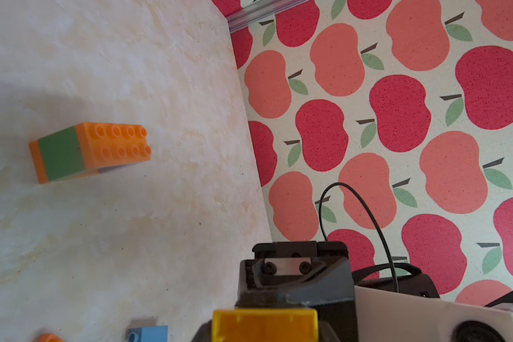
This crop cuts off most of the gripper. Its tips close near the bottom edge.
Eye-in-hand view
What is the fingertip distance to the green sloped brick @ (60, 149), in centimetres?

Roughly 20.7 centimetres.

